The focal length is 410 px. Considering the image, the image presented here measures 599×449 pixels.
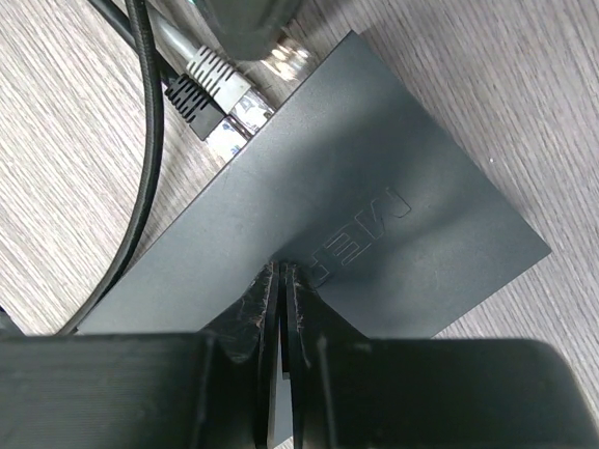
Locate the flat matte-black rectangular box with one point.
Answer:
(372,187)

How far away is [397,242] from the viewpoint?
0.467ft

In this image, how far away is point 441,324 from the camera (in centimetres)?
15.0

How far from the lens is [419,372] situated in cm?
3.3

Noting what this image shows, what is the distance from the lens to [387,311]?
0.151 m

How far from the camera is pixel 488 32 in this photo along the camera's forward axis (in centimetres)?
14.1

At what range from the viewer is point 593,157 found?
0.494 feet

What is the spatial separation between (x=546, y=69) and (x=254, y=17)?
10.5 centimetres

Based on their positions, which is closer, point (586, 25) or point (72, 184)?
point (586, 25)

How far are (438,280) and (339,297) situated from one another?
0.117 feet

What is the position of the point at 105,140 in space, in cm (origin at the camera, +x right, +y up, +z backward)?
(-8.1, 3.5, -16.7)

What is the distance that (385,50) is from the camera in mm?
146

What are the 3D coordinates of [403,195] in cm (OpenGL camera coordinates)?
(3.5, 1.0, -13.7)

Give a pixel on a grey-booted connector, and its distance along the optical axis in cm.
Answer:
(209, 76), 14.3 cm

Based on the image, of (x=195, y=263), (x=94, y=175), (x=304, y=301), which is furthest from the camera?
(x=94, y=175)

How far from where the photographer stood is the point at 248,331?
0.085 metres

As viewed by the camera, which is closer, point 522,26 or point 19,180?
point 522,26

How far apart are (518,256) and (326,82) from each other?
0.087 metres
